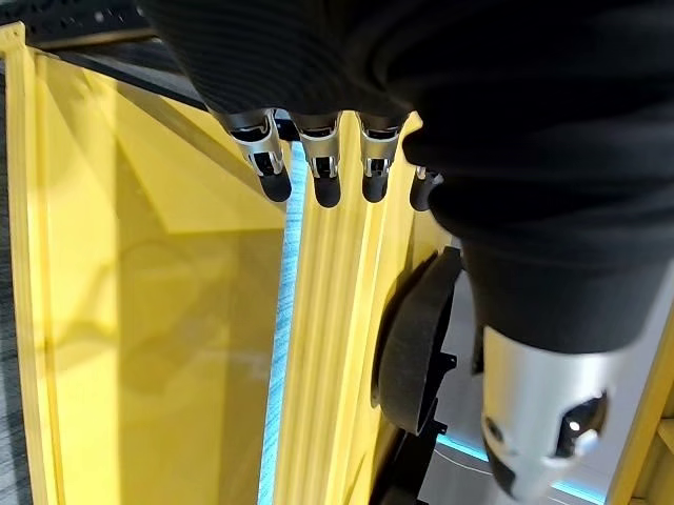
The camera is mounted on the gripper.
Prompt: Is the gap between the camera and the surface at (648, 132) smaller than 0.09 meters?
Response: yes

Prompt: Check if the surface at (226, 234) is closer to camera than the surface at (305, 340).
Response: no

Prompt: Which of the surface at (344, 385) and the surface at (101, 254) is the camera farther from?
Response: surface at (101, 254)

Prompt: At what distance from the camera does the surface at (517, 404) appear in meters? Leave out the unit.
Response: 0.072

Prompt: What depth does the camera see the surface at (196, 63) at in meters? Leave out the unit.
Response: 0.074

